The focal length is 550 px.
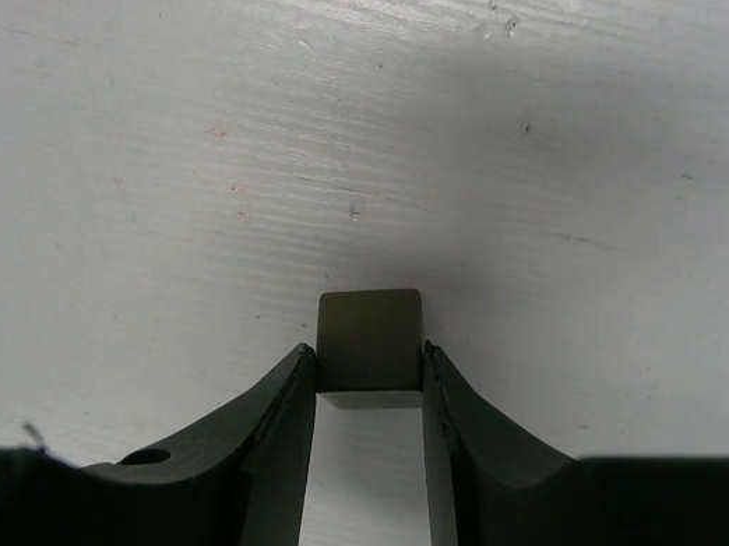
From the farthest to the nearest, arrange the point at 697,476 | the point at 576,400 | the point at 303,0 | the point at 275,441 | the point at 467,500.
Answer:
1. the point at 576,400
2. the point at 303,0
3. the point at 275,441
4. the point at 467,500
5. the point at 697,476

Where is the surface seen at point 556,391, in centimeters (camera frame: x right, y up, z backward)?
(5.7, -3.5, -15.8)

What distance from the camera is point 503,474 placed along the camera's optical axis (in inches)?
2.53

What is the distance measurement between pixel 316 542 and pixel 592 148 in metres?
0.160

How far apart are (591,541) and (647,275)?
0.122 meters

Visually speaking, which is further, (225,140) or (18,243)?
(18,243)

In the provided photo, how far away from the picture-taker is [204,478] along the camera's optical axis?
0.210 feet

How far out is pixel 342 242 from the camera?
15.0 cm

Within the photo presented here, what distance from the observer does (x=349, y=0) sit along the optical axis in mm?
128

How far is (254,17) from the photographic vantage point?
132mm

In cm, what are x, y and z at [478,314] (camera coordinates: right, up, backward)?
(3.2, -1.2, -15.2)

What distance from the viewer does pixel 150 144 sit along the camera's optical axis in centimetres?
14.8

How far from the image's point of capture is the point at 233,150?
14.5 cm

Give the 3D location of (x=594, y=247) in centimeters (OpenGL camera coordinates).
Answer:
(6.0, 0.7, -14.0)

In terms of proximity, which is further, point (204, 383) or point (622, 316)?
point (204, 383)

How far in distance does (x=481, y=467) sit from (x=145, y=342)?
0.133 m

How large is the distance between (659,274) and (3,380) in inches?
8.15

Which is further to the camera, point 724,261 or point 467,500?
point 724,261

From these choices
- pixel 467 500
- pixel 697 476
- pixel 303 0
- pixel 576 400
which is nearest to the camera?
pixel 697 476

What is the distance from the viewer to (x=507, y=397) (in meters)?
0.161

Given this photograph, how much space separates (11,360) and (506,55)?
17.7cm

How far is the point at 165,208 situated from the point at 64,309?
5.0cm

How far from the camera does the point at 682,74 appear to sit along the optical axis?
0.402 ft
